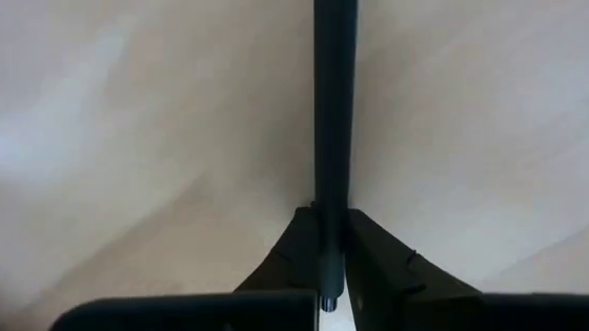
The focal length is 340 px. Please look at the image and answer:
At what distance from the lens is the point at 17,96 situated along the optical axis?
0.10m

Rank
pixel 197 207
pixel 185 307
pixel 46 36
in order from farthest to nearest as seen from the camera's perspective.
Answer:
pixel 197 207 → pixel 46 36 → pixel 185 307

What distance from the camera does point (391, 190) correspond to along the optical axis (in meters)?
0.11

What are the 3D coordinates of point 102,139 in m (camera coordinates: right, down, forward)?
(-0.058, -0.008, 0.103)

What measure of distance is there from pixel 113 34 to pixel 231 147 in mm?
43

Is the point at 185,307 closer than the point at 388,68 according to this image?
Yes

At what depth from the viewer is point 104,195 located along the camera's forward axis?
11.1cm

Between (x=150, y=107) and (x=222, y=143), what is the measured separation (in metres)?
0.02

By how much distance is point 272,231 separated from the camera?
0.388 ft

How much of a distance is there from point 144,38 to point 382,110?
6.9 centimetres

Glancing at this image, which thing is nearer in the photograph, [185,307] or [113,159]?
[185,307]

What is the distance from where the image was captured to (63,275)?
0.12 m

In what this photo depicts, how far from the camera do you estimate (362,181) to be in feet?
0.36

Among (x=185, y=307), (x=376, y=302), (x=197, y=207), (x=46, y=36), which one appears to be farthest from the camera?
(x=197, y=207)

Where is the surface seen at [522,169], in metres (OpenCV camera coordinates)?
(0.075, 0.001, 0.110)

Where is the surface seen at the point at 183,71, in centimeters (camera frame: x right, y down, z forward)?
(-3.1, -2.6, 9.5)

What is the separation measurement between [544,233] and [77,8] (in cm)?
16.4

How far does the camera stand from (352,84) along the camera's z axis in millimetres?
93

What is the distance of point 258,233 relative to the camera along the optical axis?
0.12 m

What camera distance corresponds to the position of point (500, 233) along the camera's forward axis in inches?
4.76

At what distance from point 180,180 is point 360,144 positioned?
0.06m

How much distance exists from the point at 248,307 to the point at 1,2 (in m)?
0.10
